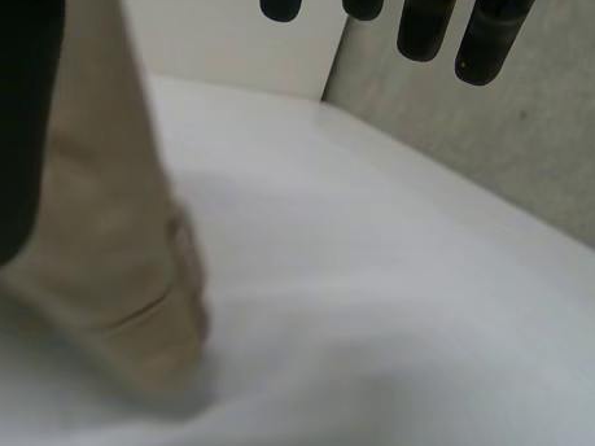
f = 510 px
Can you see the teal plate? No
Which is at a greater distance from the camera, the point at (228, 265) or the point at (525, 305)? It would be the point at (525, 305).
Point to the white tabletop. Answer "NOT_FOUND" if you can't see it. (397, 385)
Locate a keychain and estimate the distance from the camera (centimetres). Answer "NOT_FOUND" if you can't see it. NOT_FOUND
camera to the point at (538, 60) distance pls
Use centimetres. Its depth is about 59.9 cm.
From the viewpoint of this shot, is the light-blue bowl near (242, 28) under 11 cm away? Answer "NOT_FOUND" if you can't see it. NOT_FOUND
